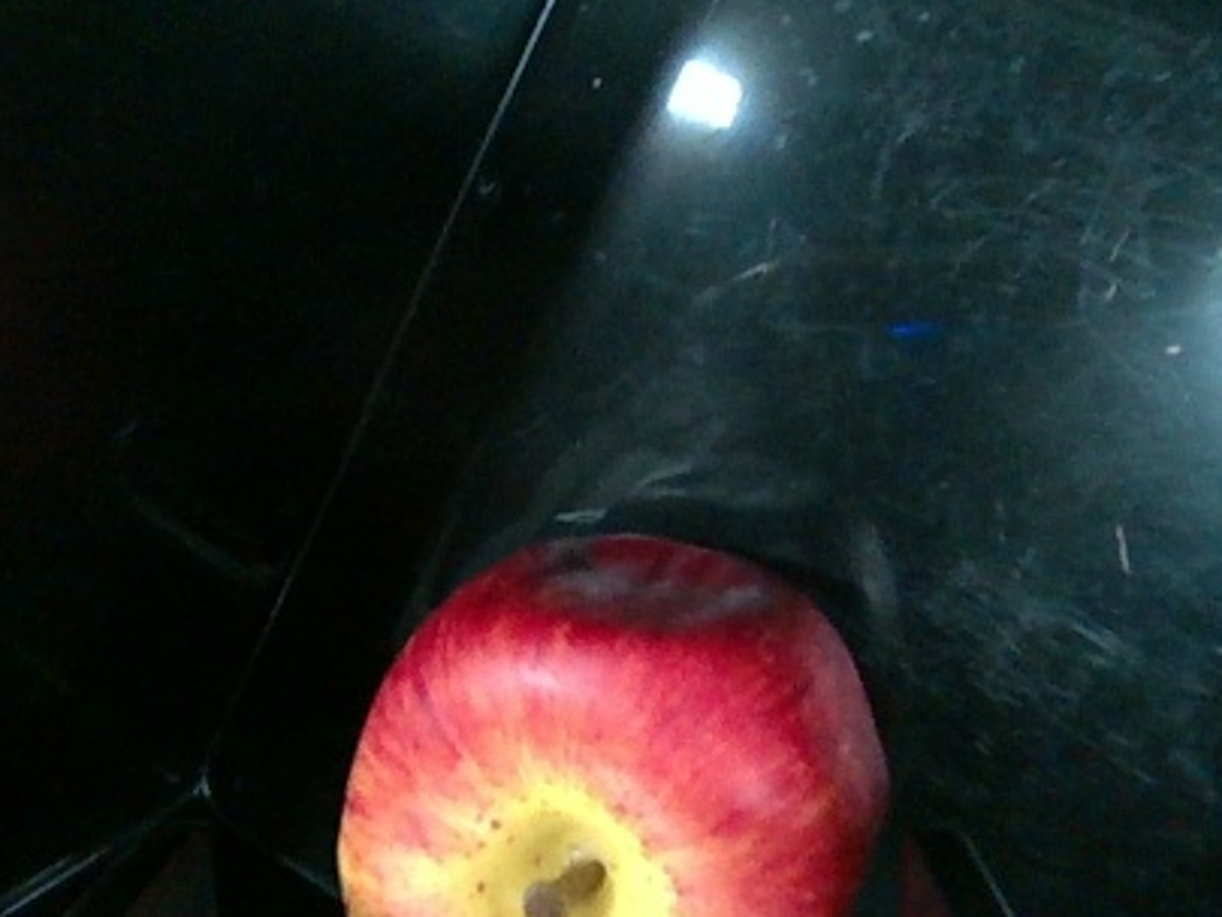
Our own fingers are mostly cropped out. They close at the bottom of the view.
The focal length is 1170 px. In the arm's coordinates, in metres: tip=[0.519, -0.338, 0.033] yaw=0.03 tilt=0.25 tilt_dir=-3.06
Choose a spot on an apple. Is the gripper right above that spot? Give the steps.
Apple: at (614, 818)
Where the gripper would land: (557, 895)
Gap right in the image ~ 0.016 m
Gap up in the image ~ 0.025 m
Image right, in the arm's axes = (cos(yaw), sin(yaw)) = (cos(0.03), sin(0.03)) = (1.000, 0.030)
Image up, in the arm's axes = (-sin(yaw), cos(yaw)) = (-0.030, 1.000)
Move = gap right * image right + gap up * image up = 0.016 * (1.000, 0.030) + 0.025 * (-0.030, 1.000) = (0.015, 0.025) m
New position = tip + move = (0.519, -0.338) + (0.015, 0.025) = (0.534, -0.313) m
Length of the move = sqrt(0.015**2 + 0.025**2) = 0.029 m
Lined up (within 0.02 m)? 0.029 >= 0.02, so no
